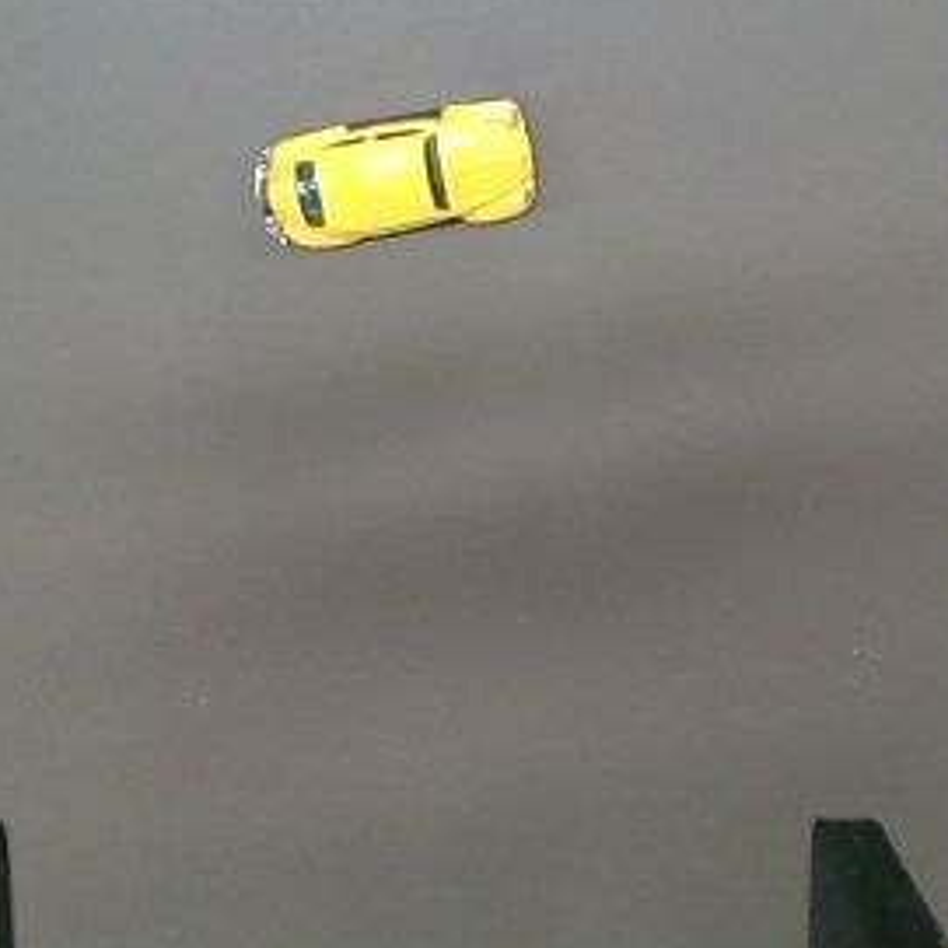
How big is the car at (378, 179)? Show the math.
True span ≈ 10.8 cm
Edge pixels: (261, 199), (534, 154)
Span in pixels = √((534 − 261)² + (199 − 154)²) = 277 px
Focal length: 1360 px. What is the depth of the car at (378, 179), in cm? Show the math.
Depth = focal length × true span / span in pixels = 1360 × 10.8 / 277 = 53.0 cm
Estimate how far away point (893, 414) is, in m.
0.574
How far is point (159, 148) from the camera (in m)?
0.546
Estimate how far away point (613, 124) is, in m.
0.546
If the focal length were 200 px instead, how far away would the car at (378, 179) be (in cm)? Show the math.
Depth = focal length × true span / span in pixels = 200 × 10.8 / 277 = 7.8 cm
